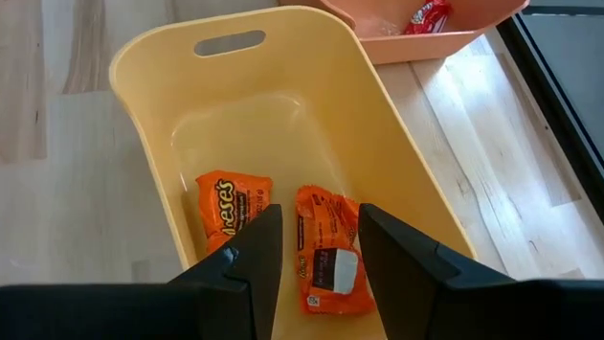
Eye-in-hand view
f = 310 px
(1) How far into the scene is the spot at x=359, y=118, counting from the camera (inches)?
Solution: 8.3 inches
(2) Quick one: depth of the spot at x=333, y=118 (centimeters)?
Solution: 23.8 centimeters
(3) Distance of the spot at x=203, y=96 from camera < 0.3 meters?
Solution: Yes
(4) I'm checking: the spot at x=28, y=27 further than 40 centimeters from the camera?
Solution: No
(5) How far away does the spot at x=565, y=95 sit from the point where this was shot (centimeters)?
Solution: 32.3 centimeters
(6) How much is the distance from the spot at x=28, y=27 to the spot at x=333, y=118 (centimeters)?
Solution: 24.2 centimeters
